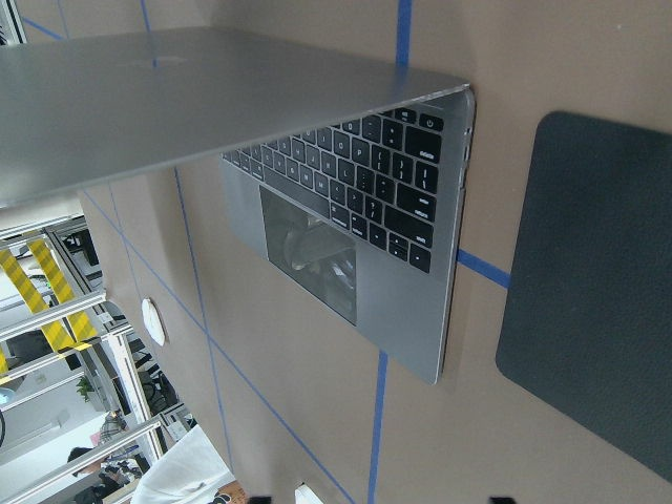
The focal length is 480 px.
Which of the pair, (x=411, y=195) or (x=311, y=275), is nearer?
(x=411, y=195)

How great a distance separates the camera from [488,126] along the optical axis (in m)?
0.248

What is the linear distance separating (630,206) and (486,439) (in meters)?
0.200

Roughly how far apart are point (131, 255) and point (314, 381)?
2.207 feet

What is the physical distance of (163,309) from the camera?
0.998 meters

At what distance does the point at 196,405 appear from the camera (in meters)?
1.081

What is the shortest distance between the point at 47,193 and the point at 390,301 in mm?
254

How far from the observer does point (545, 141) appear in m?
0.226

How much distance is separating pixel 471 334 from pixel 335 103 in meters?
0.179

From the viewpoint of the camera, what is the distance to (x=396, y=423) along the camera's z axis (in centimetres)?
42.8

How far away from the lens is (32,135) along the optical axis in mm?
177

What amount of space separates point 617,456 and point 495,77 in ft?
0.684

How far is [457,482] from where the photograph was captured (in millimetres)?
385

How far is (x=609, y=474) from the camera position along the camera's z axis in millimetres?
266

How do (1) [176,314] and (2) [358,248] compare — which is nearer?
(2) [358,248]

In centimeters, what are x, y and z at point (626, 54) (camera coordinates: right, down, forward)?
(11.3, -7.7, 18.8)

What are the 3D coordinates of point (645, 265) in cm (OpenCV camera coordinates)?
(13.5, 0.6, 21.1)

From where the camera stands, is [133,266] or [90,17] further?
[133,266]

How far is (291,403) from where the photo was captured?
2.014 feet

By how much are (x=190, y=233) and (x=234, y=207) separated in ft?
0.653

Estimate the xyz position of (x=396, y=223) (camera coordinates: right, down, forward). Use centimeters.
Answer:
(3.9, -1.8, 31.7)

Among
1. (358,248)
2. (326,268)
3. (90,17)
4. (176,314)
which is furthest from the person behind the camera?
(176,314)

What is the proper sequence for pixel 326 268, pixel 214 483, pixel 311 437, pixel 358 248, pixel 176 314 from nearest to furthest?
pixel 358 248, pixel 326 268, pixel 311 437, pixel 176 314, pixel 214 483
